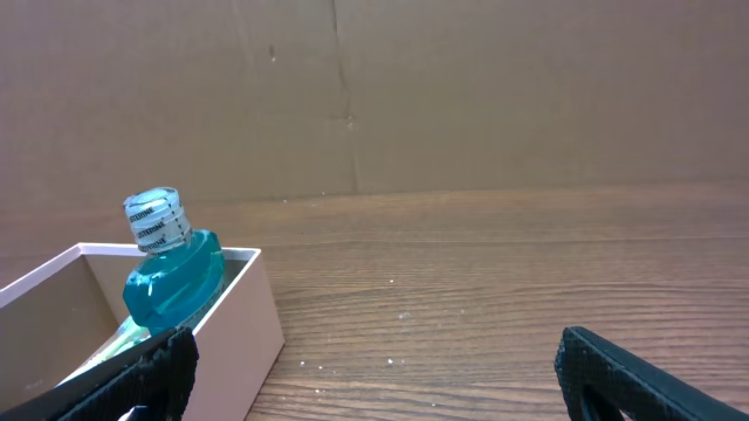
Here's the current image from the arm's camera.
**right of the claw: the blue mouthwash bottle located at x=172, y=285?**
No

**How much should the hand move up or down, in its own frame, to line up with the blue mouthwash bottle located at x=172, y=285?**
Down by 7.2 cm

